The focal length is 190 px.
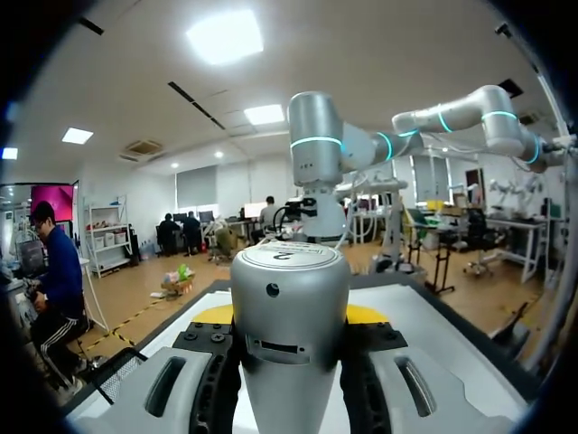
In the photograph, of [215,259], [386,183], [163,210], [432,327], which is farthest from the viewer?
[163,210]

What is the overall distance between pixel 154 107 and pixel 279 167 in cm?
343.9

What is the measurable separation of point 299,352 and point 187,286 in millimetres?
2700

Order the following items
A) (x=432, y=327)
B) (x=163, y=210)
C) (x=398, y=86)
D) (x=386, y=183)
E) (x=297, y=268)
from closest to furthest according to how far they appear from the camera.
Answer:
(x=297, y=268)
(x=432, y=327)
(x=386, y=183)
(x=398, y=86)
(x=163, y=210)

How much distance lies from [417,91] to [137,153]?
18.322ft

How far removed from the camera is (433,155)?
360.5 cm

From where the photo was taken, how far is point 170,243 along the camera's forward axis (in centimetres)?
437.3

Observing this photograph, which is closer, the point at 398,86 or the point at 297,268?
the point at 297,268

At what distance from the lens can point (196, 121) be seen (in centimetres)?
262.9

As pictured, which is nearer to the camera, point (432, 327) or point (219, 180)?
point (432, 327)

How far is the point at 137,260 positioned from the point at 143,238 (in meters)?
0.676

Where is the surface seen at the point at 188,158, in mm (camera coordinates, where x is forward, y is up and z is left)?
(4112, 1646, 2665)

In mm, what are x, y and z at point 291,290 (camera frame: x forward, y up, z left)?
(64, -23, 1)

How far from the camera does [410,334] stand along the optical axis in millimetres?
259

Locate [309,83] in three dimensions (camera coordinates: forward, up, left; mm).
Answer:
(2033, 1855, -206)

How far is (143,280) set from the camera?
2449 millimetres

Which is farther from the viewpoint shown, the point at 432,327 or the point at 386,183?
the point at 386,183

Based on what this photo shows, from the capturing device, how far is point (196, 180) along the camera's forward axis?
475.9 cm

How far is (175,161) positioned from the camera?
13.459 feet

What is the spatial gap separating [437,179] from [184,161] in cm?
644.0

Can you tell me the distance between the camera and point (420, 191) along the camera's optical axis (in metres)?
3.883

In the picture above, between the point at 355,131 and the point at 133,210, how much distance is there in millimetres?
5308

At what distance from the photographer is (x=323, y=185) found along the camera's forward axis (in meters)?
0.328
